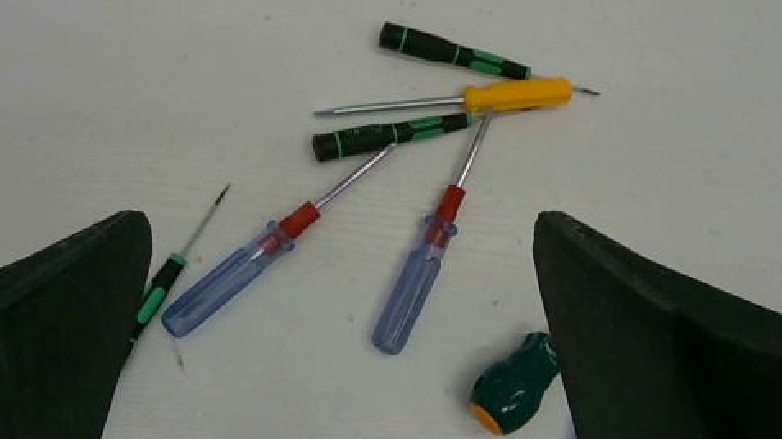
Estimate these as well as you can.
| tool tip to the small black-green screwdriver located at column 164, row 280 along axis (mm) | 85 |
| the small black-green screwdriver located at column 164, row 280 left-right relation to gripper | left |
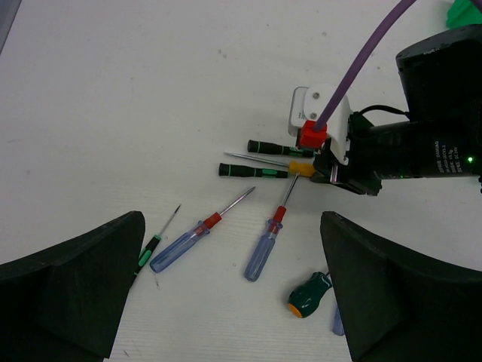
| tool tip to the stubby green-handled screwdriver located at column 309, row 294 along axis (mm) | 38 |
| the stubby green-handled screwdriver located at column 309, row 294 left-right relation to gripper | right |
